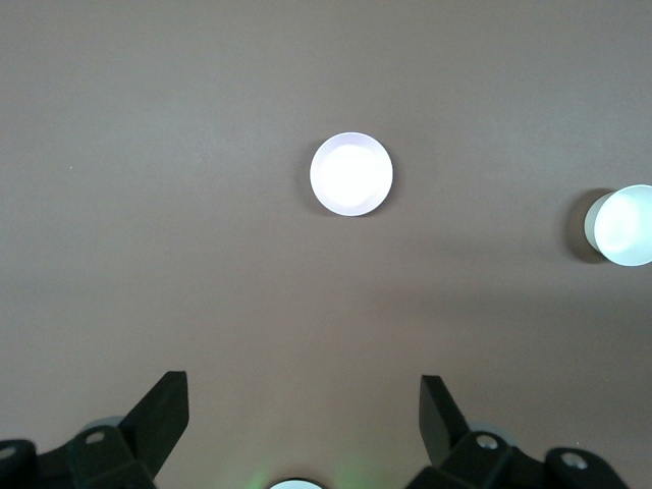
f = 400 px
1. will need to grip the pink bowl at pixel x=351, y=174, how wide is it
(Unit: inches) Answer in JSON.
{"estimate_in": 4.8}
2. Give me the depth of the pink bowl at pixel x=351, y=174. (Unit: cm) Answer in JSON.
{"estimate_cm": 60.9}
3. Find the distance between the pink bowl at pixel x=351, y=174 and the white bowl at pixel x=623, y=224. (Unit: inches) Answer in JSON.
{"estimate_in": 16.6}
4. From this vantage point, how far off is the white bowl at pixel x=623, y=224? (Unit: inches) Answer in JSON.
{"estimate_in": 23.5}
